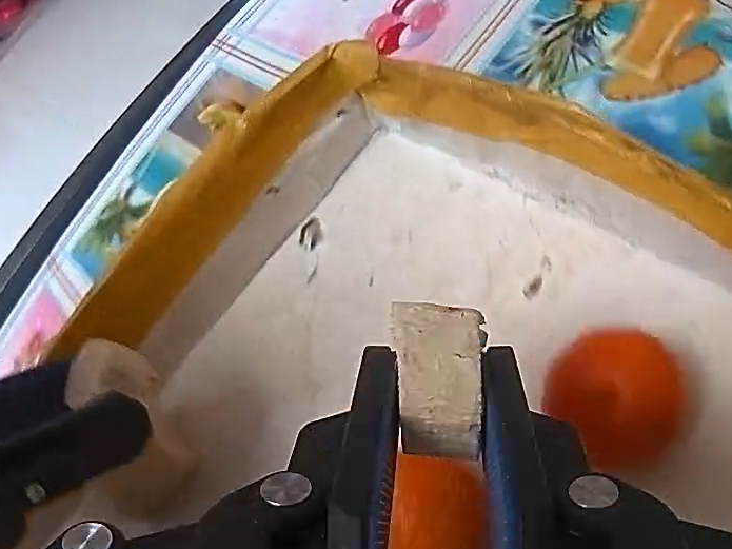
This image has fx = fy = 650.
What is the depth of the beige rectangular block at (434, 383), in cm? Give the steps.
Real size: about 2.8 cm
Edges: (431, 456), (439, 304)
Size in the image = sqrt((439 - 431)^2 + (456 - 304)^2) = 152 px
Distance from the camera = focal length * real size / size in the image = 650 * 2.8 / 152 = 12.0 cm
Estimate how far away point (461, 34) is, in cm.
27.2
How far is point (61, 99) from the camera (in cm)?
221.6
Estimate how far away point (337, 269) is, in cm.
21.8
